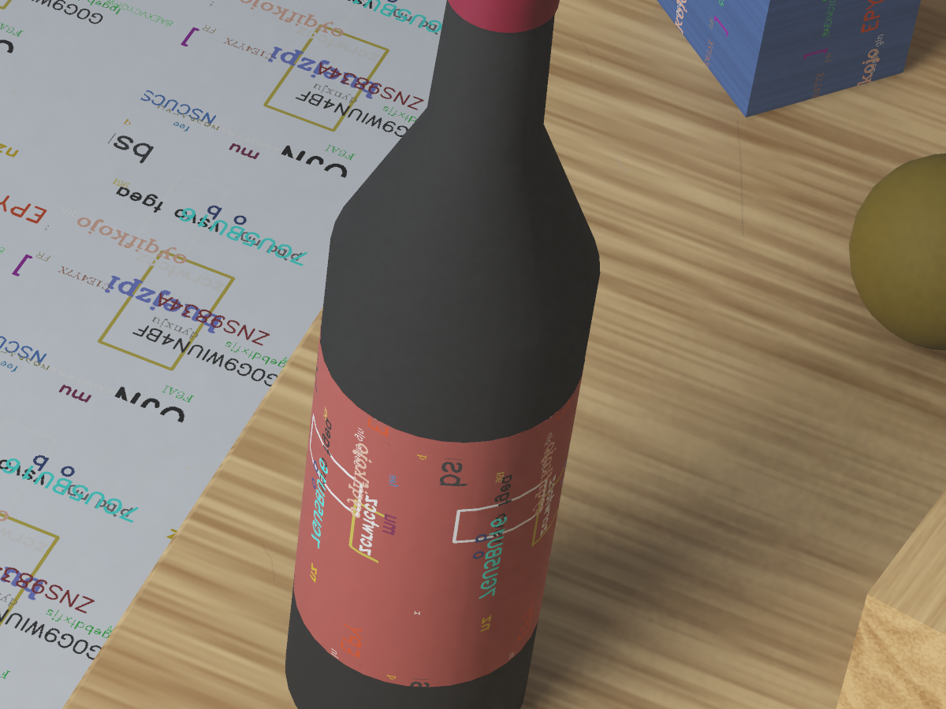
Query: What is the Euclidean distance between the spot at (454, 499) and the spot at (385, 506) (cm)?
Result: 2.1
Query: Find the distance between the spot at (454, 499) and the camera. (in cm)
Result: 113.8
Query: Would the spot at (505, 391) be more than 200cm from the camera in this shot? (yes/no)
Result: no
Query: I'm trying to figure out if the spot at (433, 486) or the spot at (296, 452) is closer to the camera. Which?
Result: spot at (433, 486)
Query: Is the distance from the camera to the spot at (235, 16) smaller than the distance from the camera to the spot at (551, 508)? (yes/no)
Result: no
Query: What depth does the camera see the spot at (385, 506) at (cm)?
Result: 114.5
